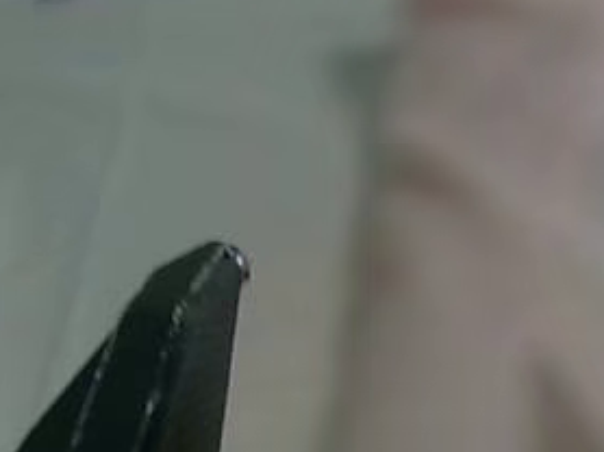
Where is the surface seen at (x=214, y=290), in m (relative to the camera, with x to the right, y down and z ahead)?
(-0.009, 0.007, 0.095)

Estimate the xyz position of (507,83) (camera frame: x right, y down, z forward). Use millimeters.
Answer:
(50, -35, 210)

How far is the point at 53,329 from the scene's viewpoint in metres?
0.40

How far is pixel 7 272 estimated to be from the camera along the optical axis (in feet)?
1.43

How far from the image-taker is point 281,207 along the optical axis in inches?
15.88

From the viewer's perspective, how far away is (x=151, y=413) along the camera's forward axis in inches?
3.05

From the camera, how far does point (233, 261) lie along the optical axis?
0.11m

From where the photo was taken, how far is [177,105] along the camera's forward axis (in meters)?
0.49

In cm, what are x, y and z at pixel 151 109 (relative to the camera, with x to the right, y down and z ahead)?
(-8.2, -6.4, 49.2)

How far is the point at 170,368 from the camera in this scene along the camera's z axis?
0.264ft

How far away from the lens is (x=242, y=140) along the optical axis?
1.465ft

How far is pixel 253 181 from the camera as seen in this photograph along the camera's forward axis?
1.384ft
